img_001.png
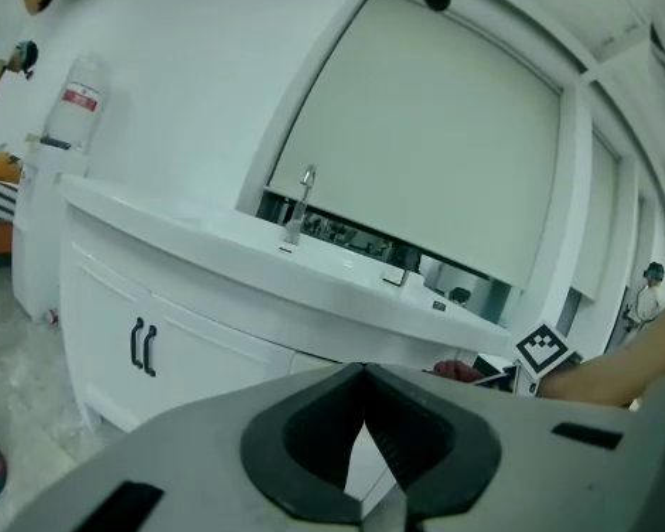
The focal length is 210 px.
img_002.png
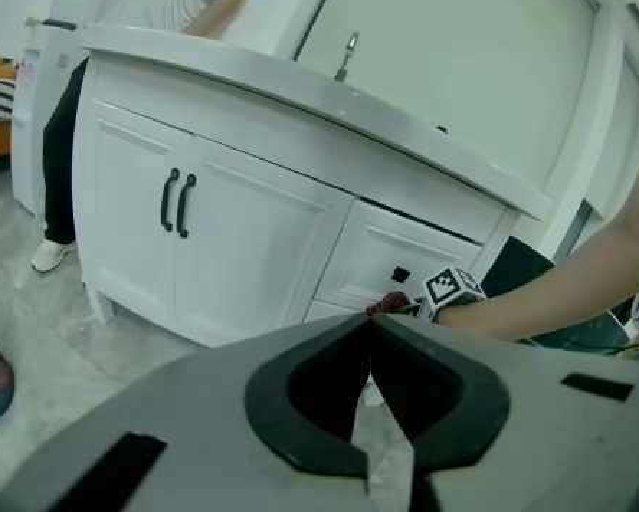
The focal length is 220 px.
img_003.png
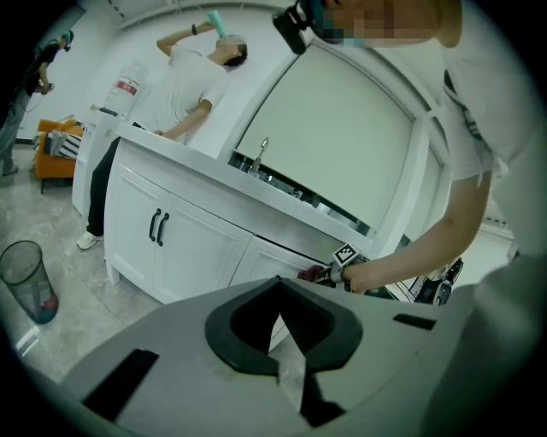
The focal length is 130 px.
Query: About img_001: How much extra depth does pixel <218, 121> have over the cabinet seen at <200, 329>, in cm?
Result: 38.2 cm.
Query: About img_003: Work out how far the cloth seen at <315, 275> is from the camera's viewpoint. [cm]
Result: 39.2 cm.
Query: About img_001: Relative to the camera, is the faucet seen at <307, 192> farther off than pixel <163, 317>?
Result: Yes.
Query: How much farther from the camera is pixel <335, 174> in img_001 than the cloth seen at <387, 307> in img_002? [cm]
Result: 46.6 cm.
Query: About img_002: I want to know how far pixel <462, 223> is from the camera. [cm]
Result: 33.9 cm.
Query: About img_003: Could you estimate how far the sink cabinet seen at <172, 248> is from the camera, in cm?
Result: 35.0 cm.
